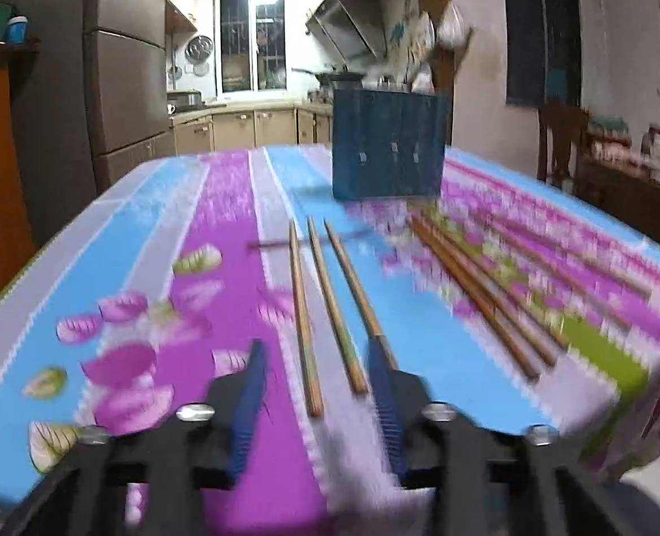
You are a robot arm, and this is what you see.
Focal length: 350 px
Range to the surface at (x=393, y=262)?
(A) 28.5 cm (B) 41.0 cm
A
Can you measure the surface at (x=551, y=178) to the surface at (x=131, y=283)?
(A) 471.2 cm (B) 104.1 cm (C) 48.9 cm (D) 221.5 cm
D
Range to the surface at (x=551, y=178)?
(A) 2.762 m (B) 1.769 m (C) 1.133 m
B
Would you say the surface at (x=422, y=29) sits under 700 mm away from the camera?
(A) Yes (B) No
B
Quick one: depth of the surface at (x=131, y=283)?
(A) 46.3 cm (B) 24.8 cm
B
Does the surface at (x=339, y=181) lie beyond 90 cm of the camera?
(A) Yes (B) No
B
